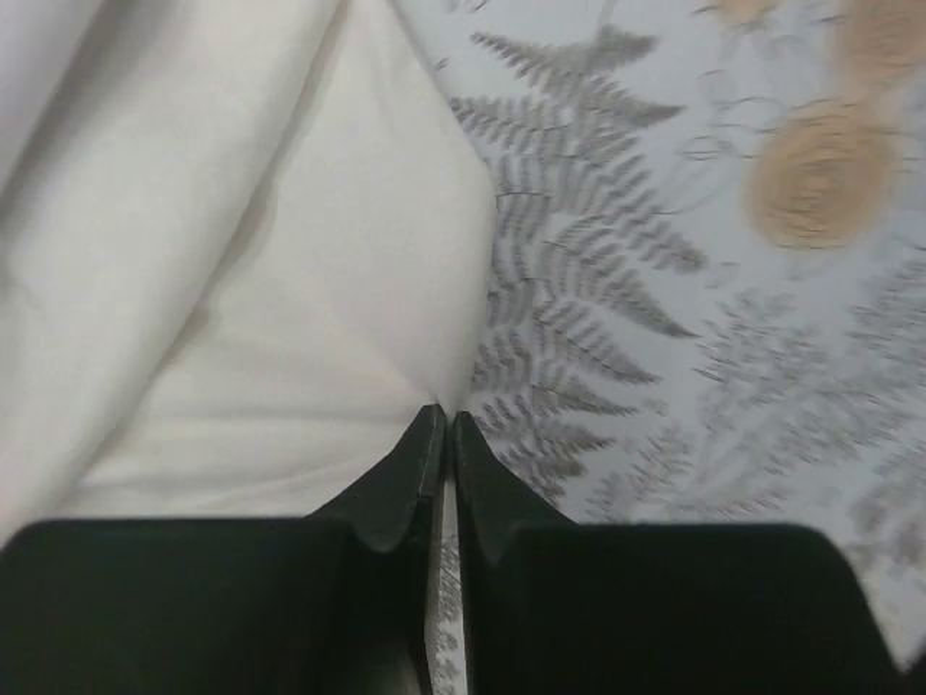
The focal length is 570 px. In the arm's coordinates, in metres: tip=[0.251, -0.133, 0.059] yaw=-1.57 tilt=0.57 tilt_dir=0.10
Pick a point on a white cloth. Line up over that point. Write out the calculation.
White cloth: pixel (336, 319)
Where the gripper would land: (454, 376)
Offset right in the picture ≈ -0.038 m
Offset up in the picture ≈ 0.018 m
Picture right, in the arm's axes = (cos(yaw), sin(yaw)) = (cos(-1.57), sin(-1.57)) = (0.001, -1.000)
Picture up, in the arm's axes = (-sin(yaw), cos(yaw)) = (1.000, 0.001)
Move = offset right * picture right + offset up * picture up = -0.038 * (0.001, -1.000) + 0.018 * (1.000, 0.001) = (0.018, 0.038) m
New position = tip + move = (0.251, -0.133) + (0.018, 0.038) = (0.269, -0.095) m
Distance to move = sqrt(0.018^2 + 0.038^2) = 0.042 m
Lined up to begin with (within 0.02 m)? 0.042 >= 0.02, so no
